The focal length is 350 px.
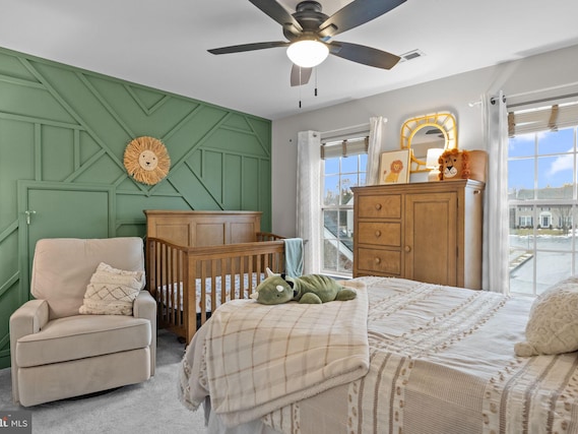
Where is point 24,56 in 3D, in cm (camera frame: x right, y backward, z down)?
(-218, -287, -132)

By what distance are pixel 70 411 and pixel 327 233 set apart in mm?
3107

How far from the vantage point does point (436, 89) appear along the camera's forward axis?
3437mm

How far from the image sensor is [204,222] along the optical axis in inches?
156

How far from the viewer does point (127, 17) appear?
7.67 feet

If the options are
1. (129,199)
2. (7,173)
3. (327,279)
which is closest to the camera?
(327,279)

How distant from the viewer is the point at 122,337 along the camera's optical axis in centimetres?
237

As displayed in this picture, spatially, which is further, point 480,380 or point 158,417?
point 158,417

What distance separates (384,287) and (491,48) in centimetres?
211

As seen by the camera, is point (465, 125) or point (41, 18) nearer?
point (41, 18)

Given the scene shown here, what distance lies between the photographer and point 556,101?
111 inches

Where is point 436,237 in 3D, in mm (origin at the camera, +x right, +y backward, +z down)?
(1205, -2874, 167)

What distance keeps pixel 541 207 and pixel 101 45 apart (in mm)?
3835

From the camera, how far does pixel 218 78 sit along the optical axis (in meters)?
3.40

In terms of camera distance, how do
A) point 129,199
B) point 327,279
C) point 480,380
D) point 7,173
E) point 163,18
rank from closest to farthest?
point 480,380, point 327,279, point 163,18, point 7,173, point 129,199

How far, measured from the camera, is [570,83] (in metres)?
2.74

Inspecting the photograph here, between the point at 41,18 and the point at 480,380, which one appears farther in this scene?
the point at 41,18

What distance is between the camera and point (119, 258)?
2942 millimetres

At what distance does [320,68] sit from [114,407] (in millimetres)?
3034

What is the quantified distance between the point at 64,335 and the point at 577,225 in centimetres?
384

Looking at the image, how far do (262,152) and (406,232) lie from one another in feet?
8.10

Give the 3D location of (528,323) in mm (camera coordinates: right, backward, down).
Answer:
(831, -1220, 370)

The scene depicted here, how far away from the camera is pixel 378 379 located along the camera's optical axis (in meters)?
1.08
